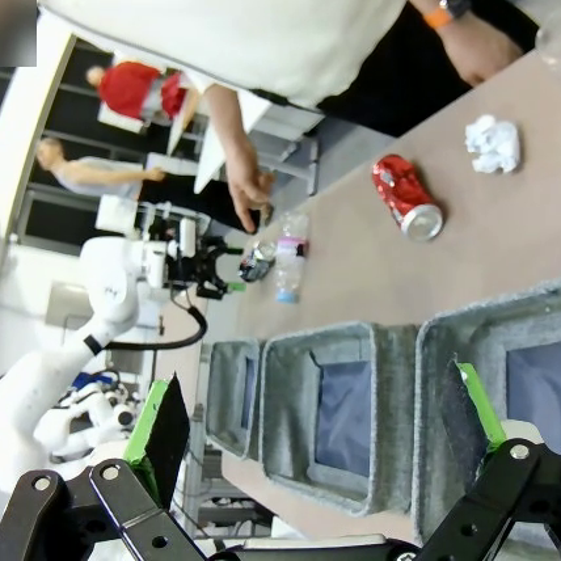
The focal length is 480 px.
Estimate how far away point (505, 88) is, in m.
0.476
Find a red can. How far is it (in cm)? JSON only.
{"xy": [417, 214], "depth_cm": 52.7}
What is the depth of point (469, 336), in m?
0.430
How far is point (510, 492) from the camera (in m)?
0.083
